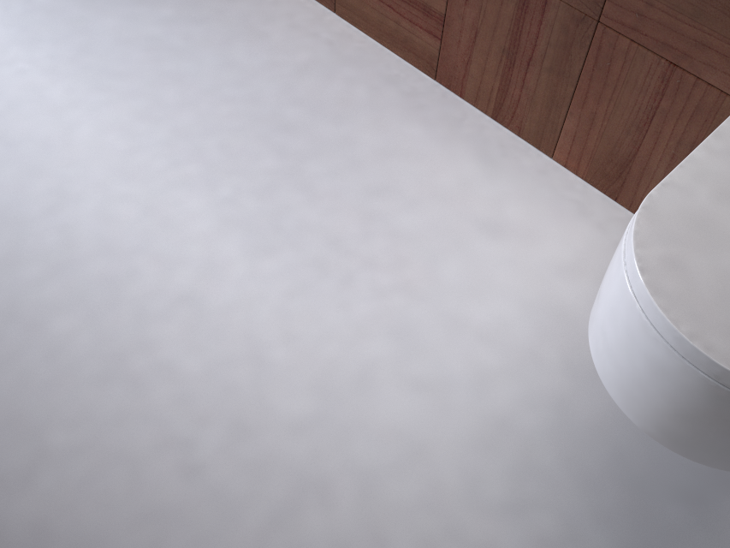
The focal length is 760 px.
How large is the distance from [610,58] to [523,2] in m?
0.19

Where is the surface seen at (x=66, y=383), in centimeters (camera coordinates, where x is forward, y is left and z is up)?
(116, 45, -16)

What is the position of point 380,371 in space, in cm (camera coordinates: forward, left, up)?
(119, -2, -15)

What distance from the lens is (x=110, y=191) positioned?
1.39 metres

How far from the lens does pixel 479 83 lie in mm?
1534

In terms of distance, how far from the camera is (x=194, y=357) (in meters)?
1.19

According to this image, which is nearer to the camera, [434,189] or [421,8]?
[434,189]

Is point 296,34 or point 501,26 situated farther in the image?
point 296,34

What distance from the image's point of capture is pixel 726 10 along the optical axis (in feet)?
3.55

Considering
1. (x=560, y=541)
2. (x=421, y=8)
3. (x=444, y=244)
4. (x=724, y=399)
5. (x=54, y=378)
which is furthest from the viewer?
(x=421, y=8)

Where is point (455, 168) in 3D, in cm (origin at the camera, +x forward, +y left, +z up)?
(147, -18, 21)

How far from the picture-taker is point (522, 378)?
3.93ft

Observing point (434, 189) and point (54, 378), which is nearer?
point (54, 378)

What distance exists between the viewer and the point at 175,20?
1708 mm

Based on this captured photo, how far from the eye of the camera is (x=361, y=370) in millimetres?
1192

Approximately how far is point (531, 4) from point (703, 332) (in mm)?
799

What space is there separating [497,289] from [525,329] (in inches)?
3.4

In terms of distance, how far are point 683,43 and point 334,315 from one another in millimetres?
696

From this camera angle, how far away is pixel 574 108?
139cm

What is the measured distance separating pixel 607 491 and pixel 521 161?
0.67 m

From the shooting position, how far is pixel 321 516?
1.05m

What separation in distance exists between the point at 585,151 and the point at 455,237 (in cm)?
31

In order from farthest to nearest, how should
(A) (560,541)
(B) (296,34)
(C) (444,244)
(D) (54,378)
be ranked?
1. (B) (296,34)
2. (C) (444,244)
3. (D) (54,378)
4. (A) (560,541)
